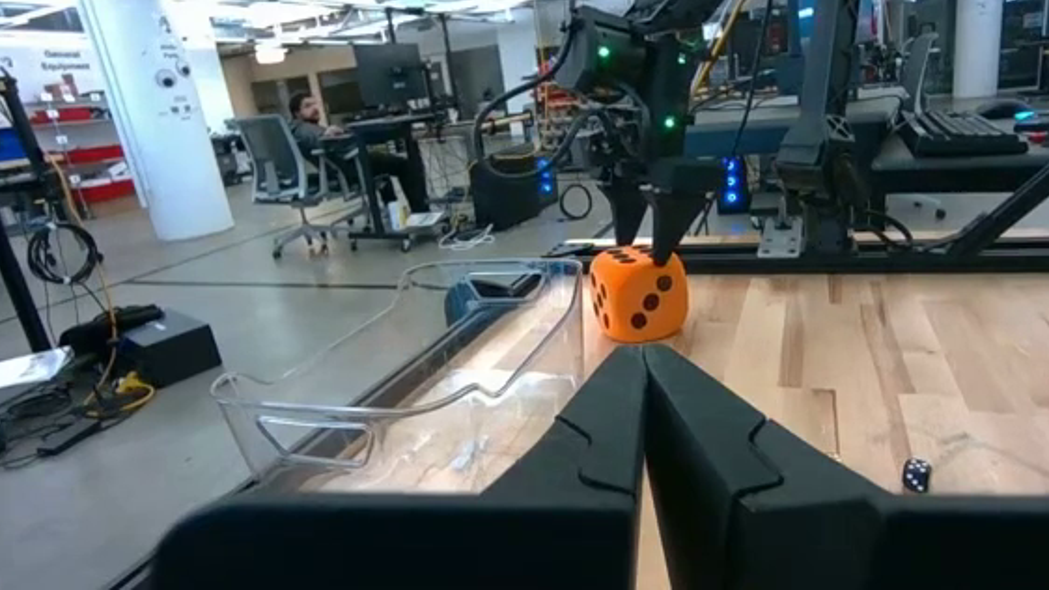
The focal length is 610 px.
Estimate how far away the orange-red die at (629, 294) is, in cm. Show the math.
Actual size ≈ 9.7 cm
Edge pixels: (591, 297), (688, 290)
Apparent size = √((688 − 591)² + (297 − 290)²) = 97 px
Depth = focal length × actual size / apparent size = 610 × 9.7 / 97 = 61.0 cm
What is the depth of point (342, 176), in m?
4.502
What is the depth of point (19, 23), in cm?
454.8
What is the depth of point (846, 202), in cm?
70.2
